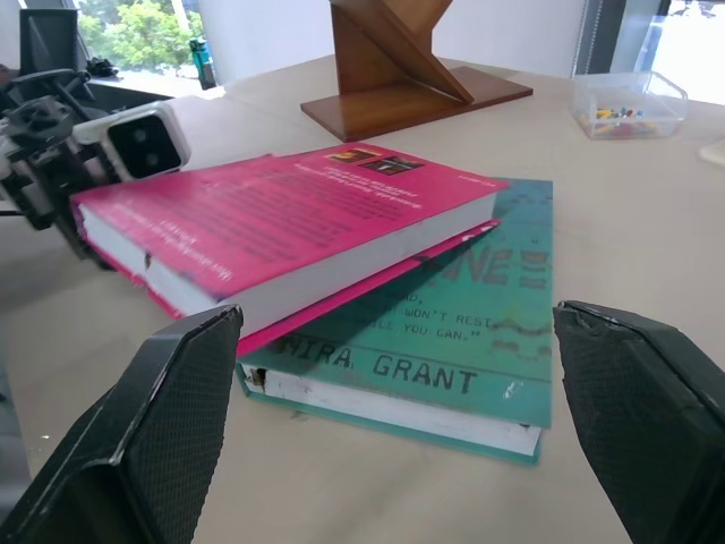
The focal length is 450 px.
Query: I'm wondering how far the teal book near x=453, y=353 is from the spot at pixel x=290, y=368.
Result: approximately 8.6 centimeters
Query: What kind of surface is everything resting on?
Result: A light beige tabletop.
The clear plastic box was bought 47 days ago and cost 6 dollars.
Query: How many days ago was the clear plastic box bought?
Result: The clear plastic box was bought 47 days ago.
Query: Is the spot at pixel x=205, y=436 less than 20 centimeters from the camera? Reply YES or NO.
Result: YES
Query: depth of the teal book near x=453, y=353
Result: approximately 23.3 centimeters
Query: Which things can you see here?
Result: Two books, a brown wooden stand, a clear plastic box, a camera-like device and black gripper fingers.
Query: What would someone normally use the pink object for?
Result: It is a book, so it is normally used for reading.
